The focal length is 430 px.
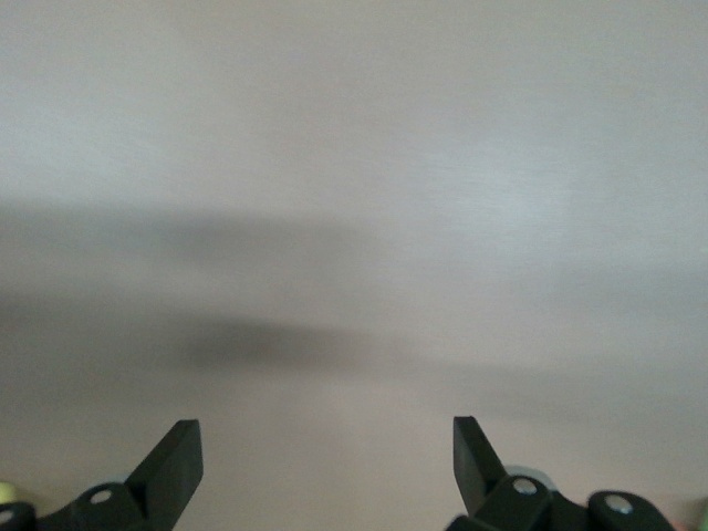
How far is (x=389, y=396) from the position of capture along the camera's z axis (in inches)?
11.91

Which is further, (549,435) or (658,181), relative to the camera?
(549,435)

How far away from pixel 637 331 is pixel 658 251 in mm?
56

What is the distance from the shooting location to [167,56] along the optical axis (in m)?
0.274

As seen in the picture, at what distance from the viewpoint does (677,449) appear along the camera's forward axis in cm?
30.5

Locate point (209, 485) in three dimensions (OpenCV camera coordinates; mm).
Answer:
(-108, 160, 312)

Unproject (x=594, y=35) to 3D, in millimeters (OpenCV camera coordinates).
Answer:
(152, -148, 271)

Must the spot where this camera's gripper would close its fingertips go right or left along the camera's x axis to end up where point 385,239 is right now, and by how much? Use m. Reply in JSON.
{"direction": "right", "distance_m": 0.030}

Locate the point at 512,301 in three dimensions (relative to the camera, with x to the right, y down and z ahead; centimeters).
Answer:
(10.7, 2.3, 29.3)

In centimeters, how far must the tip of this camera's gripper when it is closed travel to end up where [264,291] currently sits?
14.7

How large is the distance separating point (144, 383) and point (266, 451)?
100 mm

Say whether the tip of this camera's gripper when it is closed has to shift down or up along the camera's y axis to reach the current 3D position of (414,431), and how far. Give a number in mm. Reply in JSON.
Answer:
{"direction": "down", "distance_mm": 58}

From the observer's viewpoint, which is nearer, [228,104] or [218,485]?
[228,104]

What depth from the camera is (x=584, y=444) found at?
30.6 cm

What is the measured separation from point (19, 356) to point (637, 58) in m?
0.465

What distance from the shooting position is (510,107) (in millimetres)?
277

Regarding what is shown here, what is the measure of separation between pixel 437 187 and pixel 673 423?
239mm

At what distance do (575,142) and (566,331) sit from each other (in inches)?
5.03

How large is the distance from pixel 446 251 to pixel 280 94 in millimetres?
150

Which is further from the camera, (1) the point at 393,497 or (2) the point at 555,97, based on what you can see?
(1) the point at 393,497

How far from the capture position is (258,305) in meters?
0.295

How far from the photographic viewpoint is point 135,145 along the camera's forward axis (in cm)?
28.2

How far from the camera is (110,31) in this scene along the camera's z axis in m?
0.272

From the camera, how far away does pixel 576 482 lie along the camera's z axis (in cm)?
30.9

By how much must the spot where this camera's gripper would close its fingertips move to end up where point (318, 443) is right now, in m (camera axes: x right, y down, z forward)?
(-0.017, 0.067, 0.144)
